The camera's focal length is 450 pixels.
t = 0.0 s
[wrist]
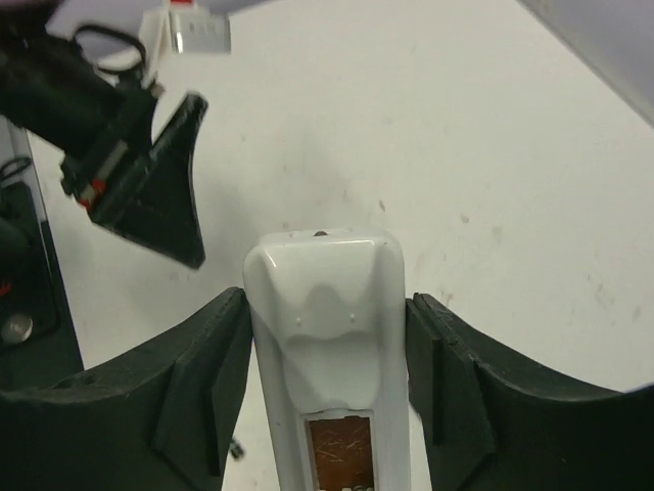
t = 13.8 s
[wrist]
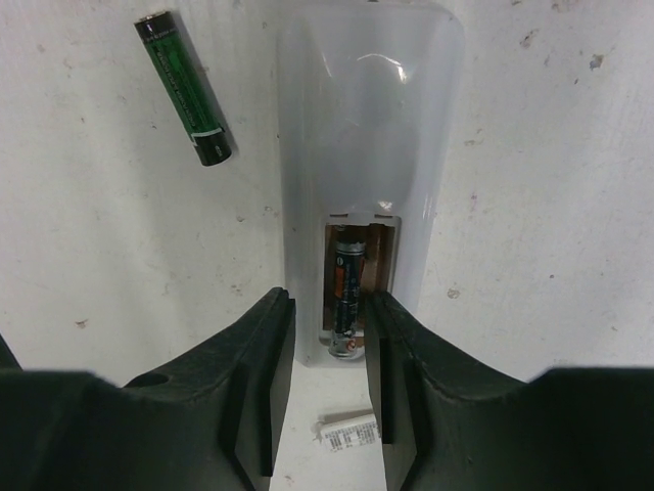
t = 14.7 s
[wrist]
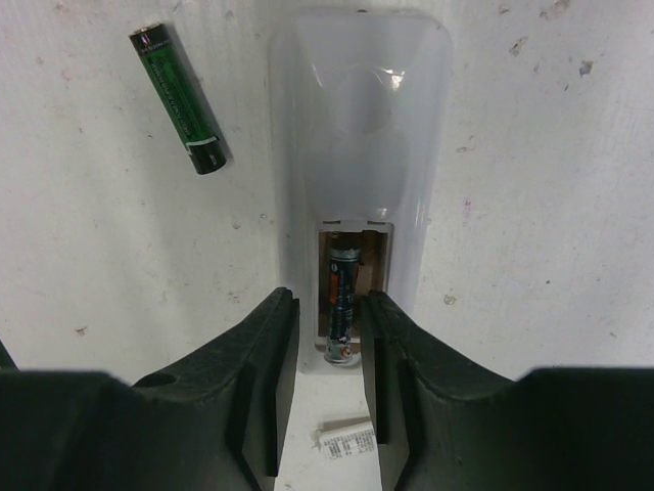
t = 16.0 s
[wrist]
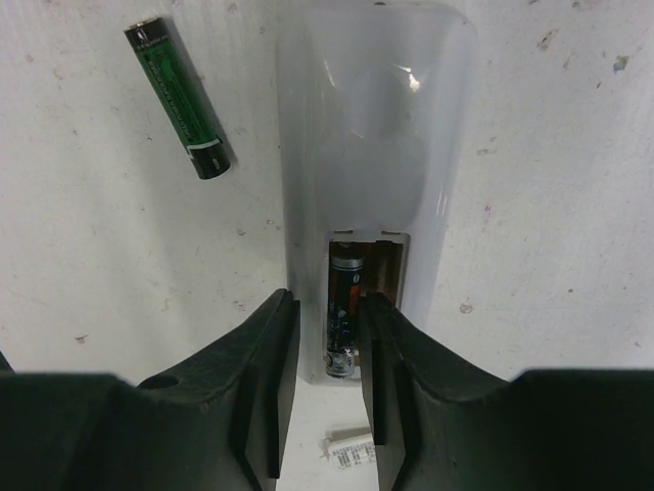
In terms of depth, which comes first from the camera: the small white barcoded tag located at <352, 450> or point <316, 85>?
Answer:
Point <316, 85>, by the look of it.
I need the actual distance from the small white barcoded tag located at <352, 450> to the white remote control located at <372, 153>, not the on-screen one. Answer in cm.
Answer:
It comes to 16.0 cm.
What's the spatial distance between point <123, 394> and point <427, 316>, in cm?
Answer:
Around 14.5 cm, point to point.
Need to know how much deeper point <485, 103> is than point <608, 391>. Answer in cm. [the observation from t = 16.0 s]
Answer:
9.2 cm farther.
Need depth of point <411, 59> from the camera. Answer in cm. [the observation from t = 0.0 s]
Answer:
Its depth is about 59.3 cm.
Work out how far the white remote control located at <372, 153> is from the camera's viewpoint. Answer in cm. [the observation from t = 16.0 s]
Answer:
The depth is 11.4 cm.
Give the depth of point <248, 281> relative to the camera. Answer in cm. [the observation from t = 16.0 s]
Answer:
The camera is 16.5 cm from point <248, 281>.
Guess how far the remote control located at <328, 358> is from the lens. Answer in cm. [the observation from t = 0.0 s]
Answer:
It's 13.4 cm away.
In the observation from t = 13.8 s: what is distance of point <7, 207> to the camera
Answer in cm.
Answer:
It's about 15.7 cm away.
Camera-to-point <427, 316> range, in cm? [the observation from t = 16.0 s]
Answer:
It's 16.9 cm away.
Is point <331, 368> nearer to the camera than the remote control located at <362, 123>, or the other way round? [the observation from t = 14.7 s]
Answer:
The remote control located at <362, 123> is closer to the camera.
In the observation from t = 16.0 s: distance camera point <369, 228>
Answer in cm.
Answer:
Maybe 12.6 cm.
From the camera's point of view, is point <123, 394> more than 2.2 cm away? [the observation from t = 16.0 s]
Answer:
Yes.
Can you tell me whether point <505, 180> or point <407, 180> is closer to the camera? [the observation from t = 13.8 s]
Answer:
Point <407, 180> is in front.
